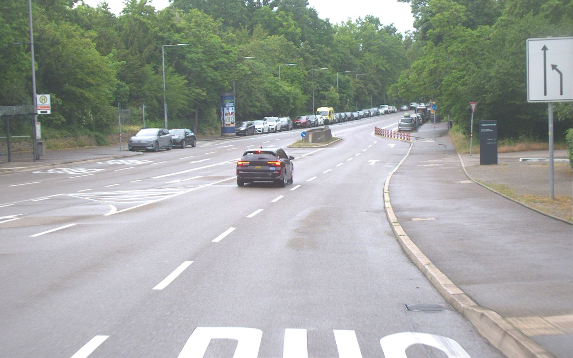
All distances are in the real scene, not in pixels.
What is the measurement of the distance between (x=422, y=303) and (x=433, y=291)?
1031 millimetres

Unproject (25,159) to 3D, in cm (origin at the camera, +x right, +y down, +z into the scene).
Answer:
(-1357, -81, 5353)

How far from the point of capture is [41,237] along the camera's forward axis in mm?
18062

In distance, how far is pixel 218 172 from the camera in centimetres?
4720

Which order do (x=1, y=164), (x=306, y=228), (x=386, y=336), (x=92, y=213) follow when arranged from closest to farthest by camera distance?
(x=386, y=336), (x=306, y=228), (x=92, y=213), (x=1, y=164)

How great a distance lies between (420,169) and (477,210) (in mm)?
25173

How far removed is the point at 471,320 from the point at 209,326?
2554 millimetres

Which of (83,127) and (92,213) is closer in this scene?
(92,213)

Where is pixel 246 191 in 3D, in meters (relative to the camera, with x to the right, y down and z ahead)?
(-1.30, 0.53, 34.90)

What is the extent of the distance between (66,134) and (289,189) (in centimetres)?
3570

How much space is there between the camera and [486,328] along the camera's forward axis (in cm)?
916

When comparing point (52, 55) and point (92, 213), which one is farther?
point (52, 55)

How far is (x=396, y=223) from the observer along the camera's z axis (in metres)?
23.4

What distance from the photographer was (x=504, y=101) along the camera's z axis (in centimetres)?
6759

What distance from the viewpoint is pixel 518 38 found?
63502mm

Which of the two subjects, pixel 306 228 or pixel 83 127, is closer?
pixel 306 228

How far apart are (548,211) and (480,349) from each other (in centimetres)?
1552

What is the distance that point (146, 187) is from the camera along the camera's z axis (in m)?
35.7

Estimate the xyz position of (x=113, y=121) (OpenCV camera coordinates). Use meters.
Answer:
(-12.79, -3.99, 76.34)

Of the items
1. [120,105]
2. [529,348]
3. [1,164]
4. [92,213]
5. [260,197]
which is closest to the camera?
[529,348]

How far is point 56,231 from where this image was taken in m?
19.5

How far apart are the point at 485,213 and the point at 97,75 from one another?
5216 cm

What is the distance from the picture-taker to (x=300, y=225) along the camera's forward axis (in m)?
22.4
